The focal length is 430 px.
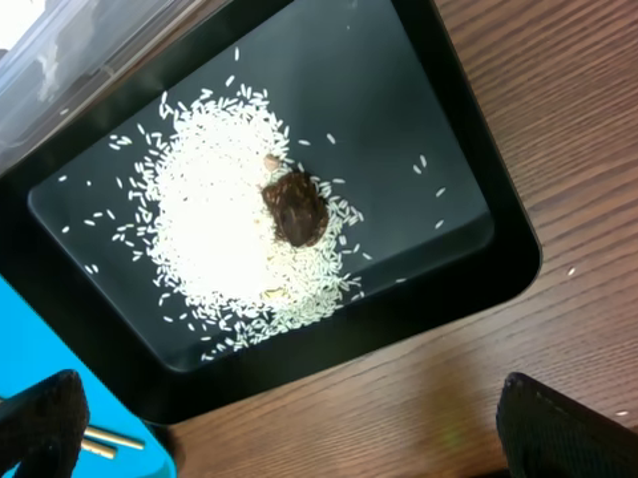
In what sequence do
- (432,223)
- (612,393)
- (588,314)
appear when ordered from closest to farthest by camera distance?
1. (432,223)
2. (588,314)
3. (612,393)

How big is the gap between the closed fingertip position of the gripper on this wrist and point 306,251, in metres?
0.173

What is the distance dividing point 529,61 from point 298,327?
0.664 ft

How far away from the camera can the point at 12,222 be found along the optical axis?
255 mm

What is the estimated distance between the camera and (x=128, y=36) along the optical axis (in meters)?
0.214

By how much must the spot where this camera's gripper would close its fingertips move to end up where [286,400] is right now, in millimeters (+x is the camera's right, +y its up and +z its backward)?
(-19, -89, -234)

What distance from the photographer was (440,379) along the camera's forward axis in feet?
1.008

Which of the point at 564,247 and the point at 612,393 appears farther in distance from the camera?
the point at 612,393

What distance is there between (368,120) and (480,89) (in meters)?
0.057

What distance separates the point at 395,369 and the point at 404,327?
0.069 m

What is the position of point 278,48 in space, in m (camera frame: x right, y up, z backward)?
(-0.021, 0.097, -0.217)

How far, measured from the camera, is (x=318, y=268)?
271 mm

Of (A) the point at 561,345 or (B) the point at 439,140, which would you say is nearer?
(B) the point at 439,140

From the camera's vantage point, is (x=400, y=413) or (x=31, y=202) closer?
(x=31, y=202)

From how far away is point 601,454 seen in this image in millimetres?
68

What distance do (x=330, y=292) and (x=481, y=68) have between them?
0.152 metres

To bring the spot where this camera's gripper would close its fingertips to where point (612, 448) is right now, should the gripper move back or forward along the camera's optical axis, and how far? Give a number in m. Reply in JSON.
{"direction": "back", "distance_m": 0.029}

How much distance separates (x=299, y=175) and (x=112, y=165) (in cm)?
11.4

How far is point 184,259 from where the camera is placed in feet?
0.903

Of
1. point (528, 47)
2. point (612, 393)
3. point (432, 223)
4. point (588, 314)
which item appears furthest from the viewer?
point (612, 393)

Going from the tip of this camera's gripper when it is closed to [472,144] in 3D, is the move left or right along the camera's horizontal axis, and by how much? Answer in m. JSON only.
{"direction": "right", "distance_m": 0.085}

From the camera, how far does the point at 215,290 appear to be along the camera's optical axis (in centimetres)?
28.4

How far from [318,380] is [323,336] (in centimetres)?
5.6

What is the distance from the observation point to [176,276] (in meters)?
0.282

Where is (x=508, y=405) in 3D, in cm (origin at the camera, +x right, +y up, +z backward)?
(4.0, -3.6, -9.4)

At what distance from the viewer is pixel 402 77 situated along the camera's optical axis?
22.0cm

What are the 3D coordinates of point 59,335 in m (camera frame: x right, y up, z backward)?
(-0.165, -0.061, -0.263)
